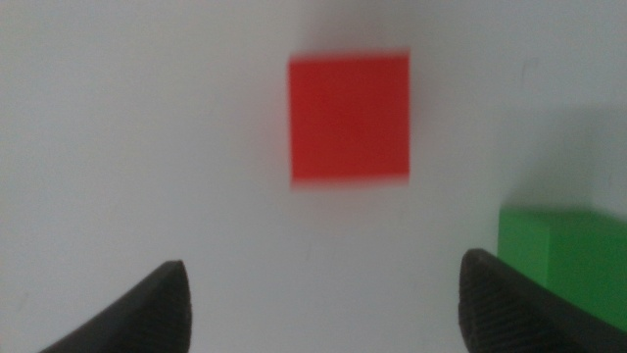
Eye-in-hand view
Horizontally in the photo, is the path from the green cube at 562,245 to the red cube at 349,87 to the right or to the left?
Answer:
left
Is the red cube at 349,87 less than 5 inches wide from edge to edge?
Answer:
yes
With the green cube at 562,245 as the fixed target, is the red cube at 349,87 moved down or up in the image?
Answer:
down
